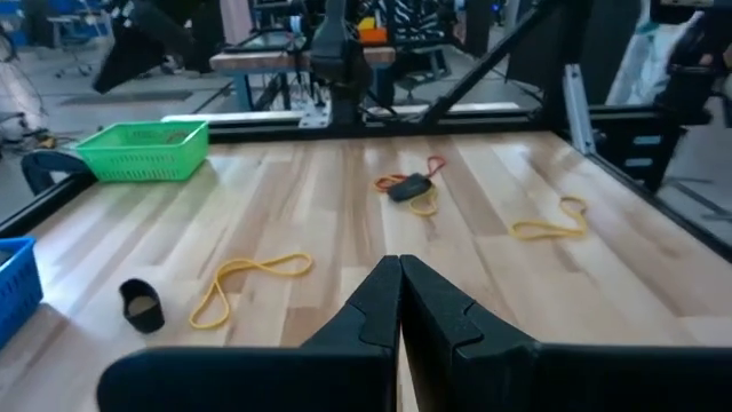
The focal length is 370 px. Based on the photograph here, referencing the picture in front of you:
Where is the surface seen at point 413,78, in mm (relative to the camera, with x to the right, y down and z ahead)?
(363, -1055, 2987)

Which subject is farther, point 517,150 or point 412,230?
point 517,150

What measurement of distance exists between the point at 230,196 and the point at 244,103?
134.5cm

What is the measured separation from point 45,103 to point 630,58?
544.9 centimetres

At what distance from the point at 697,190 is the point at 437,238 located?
247.3cm

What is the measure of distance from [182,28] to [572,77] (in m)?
0.56

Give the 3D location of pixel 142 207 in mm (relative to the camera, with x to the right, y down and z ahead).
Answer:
(-285, -2, 464)

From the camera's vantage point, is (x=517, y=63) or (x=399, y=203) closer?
(x=399, y=203)

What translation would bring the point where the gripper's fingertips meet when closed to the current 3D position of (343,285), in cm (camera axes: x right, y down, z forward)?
(-3.2, 4.9, 22.2)

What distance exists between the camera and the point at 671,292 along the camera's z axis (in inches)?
12.20

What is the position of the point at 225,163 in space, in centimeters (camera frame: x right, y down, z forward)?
(-22.1, -7.1, 57.3)

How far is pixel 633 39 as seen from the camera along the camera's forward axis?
2236mm

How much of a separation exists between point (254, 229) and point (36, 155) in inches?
13.99

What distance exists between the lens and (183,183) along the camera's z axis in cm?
51.8

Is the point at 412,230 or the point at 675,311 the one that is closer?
the point at 675,311

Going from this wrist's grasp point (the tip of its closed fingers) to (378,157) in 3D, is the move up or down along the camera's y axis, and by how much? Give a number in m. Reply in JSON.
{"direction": "up", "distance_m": 0.099}

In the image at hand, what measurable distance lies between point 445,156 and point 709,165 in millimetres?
2719

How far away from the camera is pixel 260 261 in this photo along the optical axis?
1.195 feet

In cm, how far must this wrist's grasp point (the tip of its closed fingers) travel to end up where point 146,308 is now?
25.9

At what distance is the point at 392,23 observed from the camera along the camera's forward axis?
1.92m

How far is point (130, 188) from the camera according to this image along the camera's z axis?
50.8cm

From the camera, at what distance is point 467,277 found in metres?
0.34

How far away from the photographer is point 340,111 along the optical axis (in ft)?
2.07

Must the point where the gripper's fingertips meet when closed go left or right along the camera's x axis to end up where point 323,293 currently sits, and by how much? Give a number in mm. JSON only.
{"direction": "left", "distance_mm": 50}

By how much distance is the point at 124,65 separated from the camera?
1.174 feet

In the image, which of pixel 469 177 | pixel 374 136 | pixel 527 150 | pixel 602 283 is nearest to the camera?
pixel 602 283

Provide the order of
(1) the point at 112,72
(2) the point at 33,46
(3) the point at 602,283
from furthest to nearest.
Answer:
(2) the point at 33,46, (1) the point at 112,72, (3) the point at 602,283
